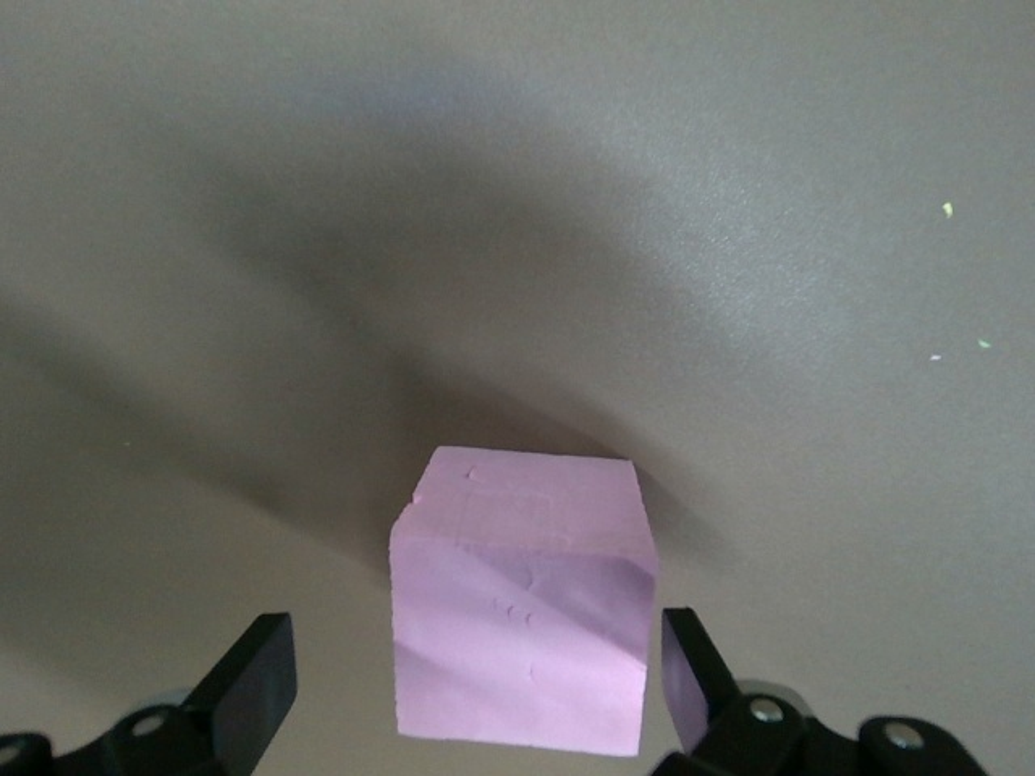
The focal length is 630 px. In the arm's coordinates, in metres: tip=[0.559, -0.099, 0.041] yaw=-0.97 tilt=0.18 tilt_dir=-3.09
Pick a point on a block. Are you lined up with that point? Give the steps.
Block: at (523, 553)
Going straight down, the gripper lands at: (479, 618)
Offset right in the image ≈ 0.013 m
Offset up in the image ≈ 0.026 m
Image right, in the arm's axes = (cos(yaw), sin(yaw)) = (cos(-0.97), sin(-0.97)) = (0.565, -0.825)
Image up, in the arm's axes = (-sin(yaw), cos(yaw)) = (0.825, 0.565)
Move = offset right × image right + offset up × image up = 0.013 × (0.565, -0.825) + 0.026 × (0.825, 0.565) = (0.029, 0.004) m
Target = tip + move = (0.559, -0.099) + (0.029, 0.004) = (0.588, -0.095) m
Distance to move = √(0.029² + 0.004²) = 0.029 m
Lined up (within 0.02 m)? 0.029 ≥ 0.02, so no
